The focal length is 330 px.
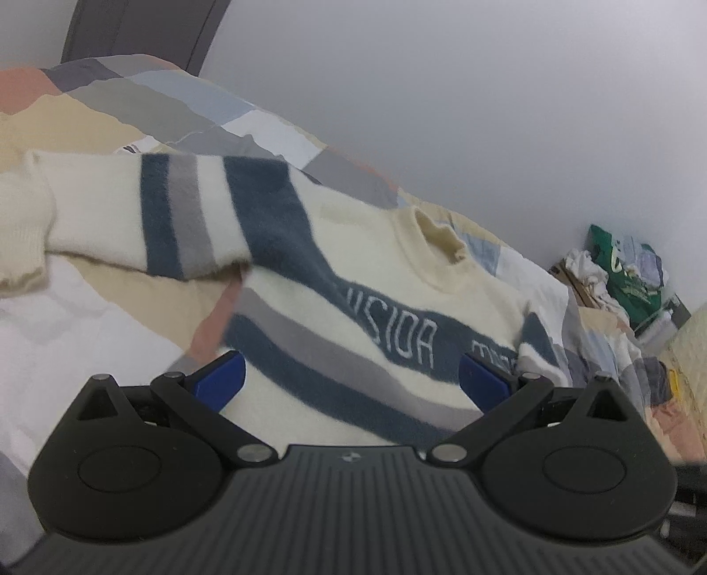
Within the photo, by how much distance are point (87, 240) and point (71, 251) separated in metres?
0.020

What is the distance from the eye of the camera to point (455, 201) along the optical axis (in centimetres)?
121.3

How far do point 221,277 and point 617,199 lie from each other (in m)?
1.506

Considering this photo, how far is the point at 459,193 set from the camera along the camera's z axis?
119.2 cm

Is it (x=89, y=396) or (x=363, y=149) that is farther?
(x=363, y=149)

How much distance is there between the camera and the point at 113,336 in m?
0.194

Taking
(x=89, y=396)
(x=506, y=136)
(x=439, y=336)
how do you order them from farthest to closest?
(x=506, y=136) > (x=439, y=336) > (x=89, y=396)

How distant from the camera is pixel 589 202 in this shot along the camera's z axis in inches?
43.56

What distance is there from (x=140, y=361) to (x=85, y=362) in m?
0.044

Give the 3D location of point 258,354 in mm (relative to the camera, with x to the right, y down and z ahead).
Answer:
(-68, 51, 224)

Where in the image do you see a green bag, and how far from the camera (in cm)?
(628,279), 101.5 cm

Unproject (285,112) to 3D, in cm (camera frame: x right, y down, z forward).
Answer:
(-25.4, -62.6, 109.0)

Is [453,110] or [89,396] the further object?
[453,110]

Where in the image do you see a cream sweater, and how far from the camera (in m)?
[398,283], 0.407 m

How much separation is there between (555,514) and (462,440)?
0.095 feet

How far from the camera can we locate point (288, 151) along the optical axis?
1.839 feet

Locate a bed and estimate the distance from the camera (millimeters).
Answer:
[111, 319], 202 millimeters

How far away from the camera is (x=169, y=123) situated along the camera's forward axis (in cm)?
43.4

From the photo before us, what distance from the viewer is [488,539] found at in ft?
0.122

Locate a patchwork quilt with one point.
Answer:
(186, 111)

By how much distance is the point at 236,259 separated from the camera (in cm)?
27.7
